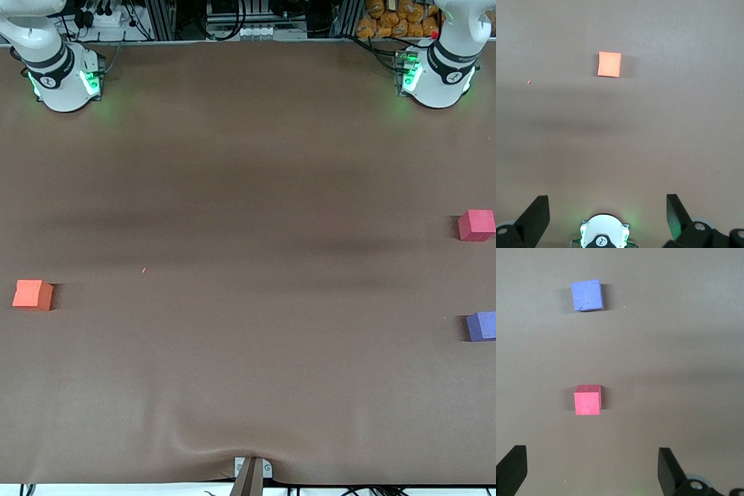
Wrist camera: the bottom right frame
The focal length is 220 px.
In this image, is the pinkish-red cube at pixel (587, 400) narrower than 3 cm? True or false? false
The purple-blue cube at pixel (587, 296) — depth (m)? about 0.481 m
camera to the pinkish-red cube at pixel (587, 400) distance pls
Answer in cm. about 54.6 cm
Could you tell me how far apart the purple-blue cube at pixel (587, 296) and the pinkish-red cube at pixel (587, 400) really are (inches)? about 9.5 in
